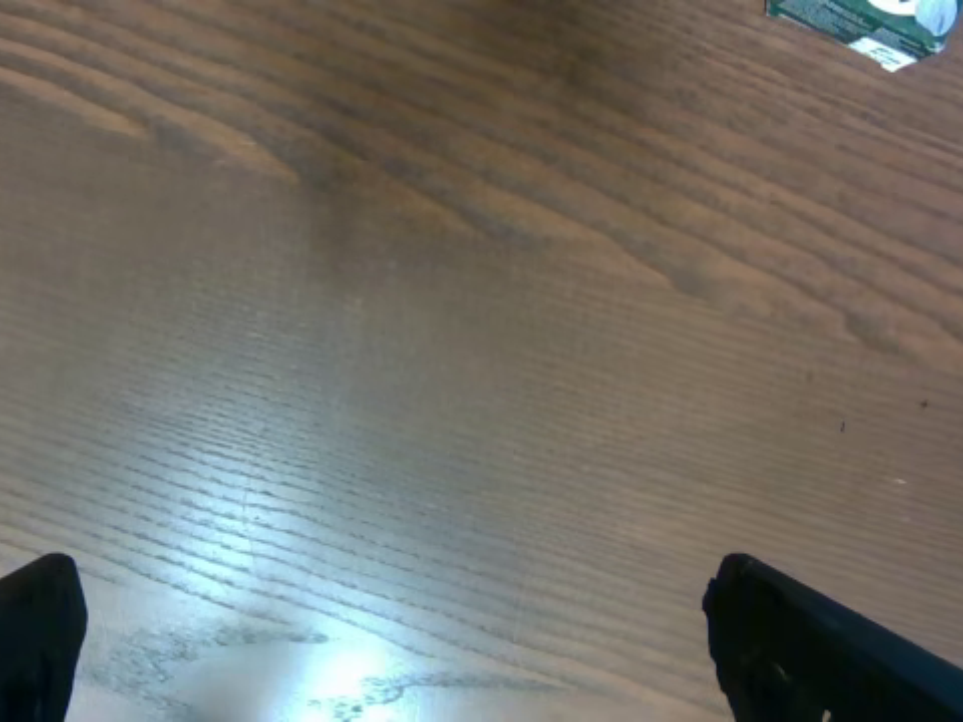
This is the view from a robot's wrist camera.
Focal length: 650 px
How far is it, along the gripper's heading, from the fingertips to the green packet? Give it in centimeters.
20.8
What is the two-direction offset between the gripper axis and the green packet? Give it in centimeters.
19.5 to the right, 7.8 up
